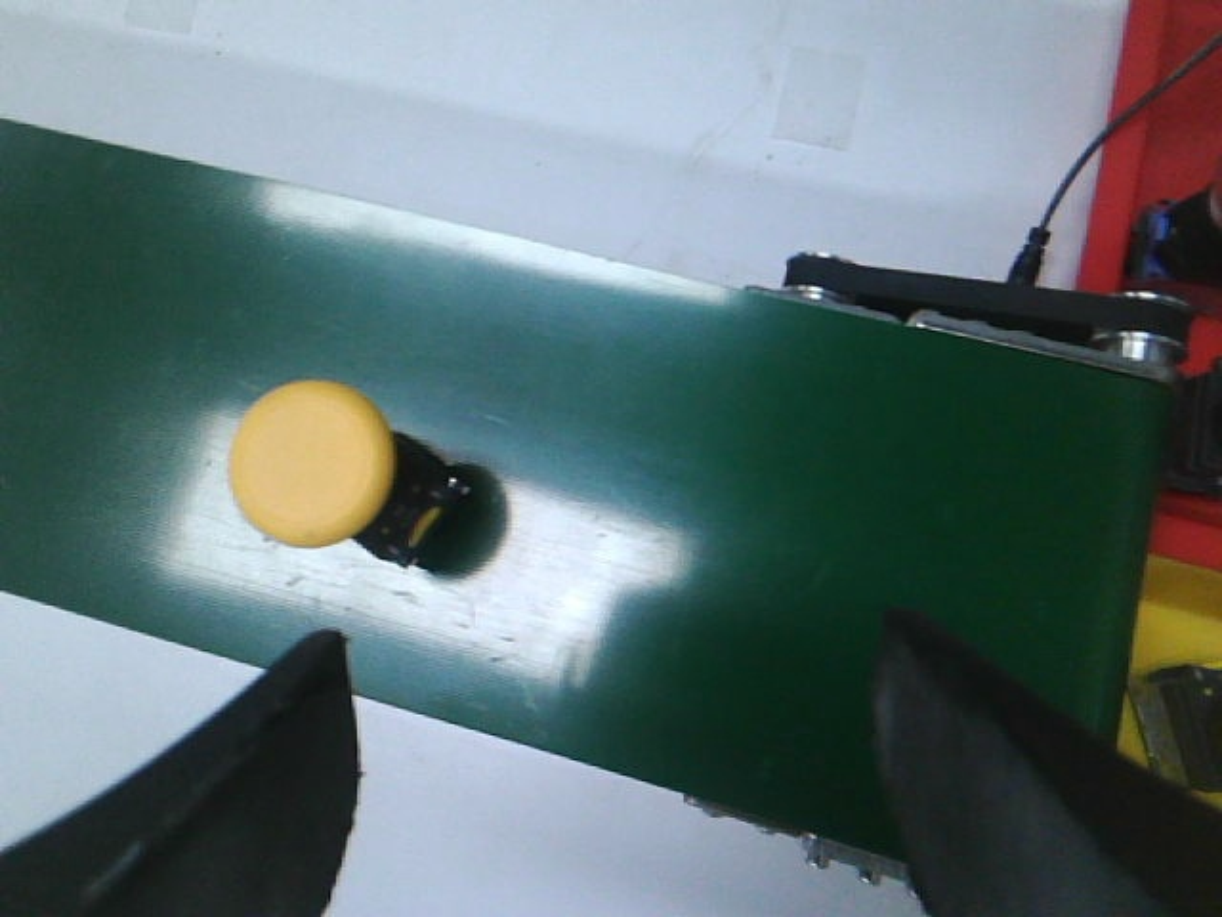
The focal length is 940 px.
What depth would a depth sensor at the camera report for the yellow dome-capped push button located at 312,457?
6.2 in
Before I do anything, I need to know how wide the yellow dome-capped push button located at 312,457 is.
1.1 in
